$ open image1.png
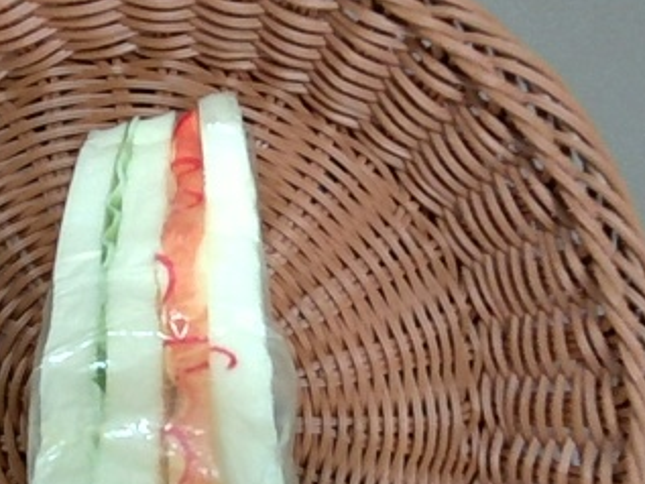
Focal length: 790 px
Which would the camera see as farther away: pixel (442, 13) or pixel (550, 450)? Pixel (550, 450).
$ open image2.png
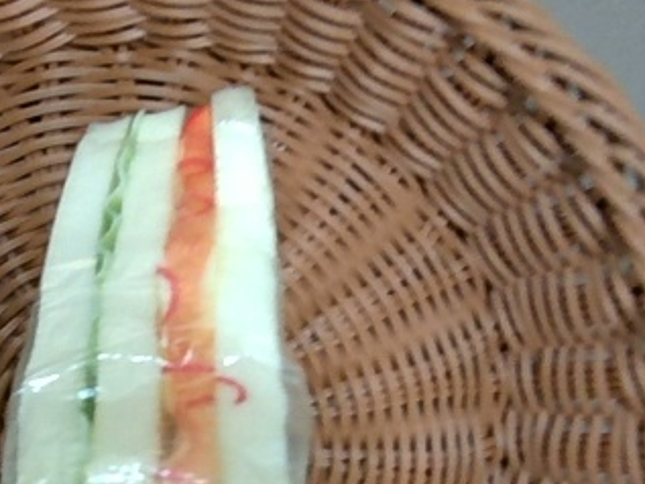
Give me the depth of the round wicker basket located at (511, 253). 22.4 cm.
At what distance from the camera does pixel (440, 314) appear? 23.1 cm.
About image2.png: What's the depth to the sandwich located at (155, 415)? 13.3 cm.
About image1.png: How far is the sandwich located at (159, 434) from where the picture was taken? 14.8 cm.
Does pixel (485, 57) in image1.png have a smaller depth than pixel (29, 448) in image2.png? No.
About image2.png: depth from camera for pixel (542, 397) 23.1 cm.
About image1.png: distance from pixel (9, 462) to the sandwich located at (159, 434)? 11.4 cm.
